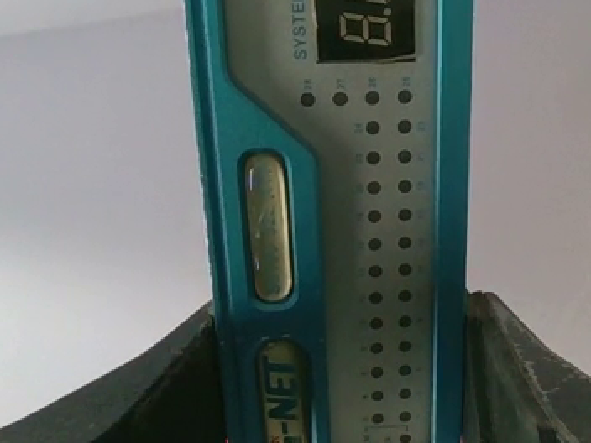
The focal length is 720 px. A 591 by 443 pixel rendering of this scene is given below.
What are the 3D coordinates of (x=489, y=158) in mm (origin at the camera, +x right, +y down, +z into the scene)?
(167, -54, 601)

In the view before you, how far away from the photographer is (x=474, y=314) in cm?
12.6

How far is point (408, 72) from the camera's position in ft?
0.350

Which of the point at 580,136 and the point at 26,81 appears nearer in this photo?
the point at 580,136

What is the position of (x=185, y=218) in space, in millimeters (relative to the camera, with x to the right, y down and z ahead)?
(-88, -3, 617)

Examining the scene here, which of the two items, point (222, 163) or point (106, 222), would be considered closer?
point (222, 163)

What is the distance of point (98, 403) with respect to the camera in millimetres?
94

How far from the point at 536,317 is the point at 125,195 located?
0.356m

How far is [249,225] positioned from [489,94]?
566 millimetres

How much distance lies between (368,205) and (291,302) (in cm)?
2.1

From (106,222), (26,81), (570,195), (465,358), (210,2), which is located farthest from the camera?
(26,81)

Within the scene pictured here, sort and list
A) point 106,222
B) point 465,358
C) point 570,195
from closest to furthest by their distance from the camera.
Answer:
point 465,358 → point 570,195 → point 106,222

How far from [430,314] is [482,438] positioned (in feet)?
0.071

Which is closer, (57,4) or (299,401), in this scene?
(299,401)

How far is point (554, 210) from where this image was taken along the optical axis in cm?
56.3

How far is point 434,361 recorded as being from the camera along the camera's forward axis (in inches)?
4.91

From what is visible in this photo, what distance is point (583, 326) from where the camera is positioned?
0.509 metres

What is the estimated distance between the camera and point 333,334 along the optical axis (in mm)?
123

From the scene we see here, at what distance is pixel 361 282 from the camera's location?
0.391 ft

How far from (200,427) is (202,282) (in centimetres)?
47.7

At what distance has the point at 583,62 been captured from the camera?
2.098 ft

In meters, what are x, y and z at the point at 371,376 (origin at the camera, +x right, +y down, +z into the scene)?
(0.014, 0.027, 0.126)
